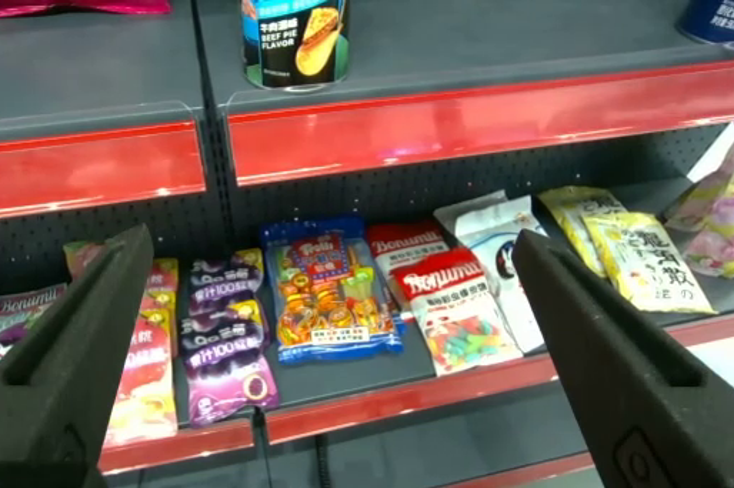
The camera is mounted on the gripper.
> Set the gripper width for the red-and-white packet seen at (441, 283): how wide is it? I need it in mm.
112 mm.
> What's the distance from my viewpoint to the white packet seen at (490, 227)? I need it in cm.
70.3 cm.
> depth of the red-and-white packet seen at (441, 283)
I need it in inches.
25.5 in.
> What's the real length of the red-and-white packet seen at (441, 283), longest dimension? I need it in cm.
16.5 cm.
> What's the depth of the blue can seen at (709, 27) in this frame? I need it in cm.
31.3 cm.
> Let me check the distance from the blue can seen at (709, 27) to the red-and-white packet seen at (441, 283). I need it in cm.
39.1 cm.
